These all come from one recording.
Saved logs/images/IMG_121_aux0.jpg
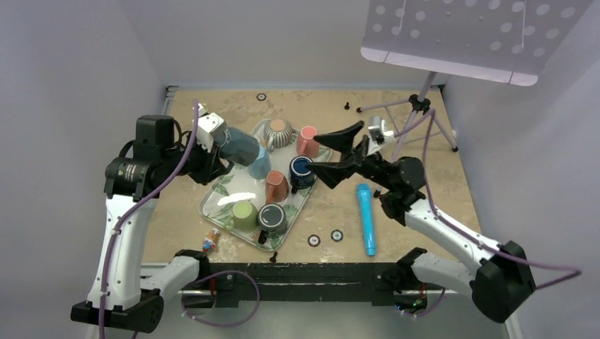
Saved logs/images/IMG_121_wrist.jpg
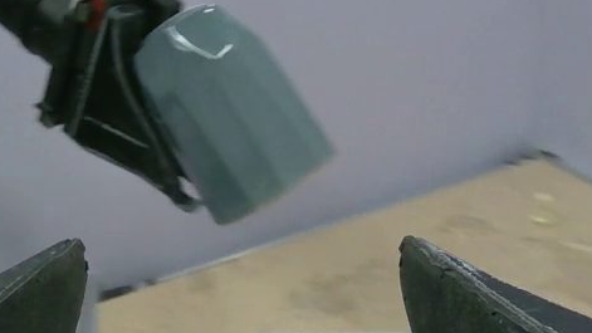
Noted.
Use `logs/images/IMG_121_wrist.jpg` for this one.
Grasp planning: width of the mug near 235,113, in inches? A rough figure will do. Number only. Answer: 3
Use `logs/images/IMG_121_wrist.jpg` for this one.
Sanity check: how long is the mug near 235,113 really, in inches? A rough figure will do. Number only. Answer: 4
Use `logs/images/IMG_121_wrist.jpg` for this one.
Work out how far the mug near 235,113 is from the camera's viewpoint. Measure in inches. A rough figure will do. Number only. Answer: 11
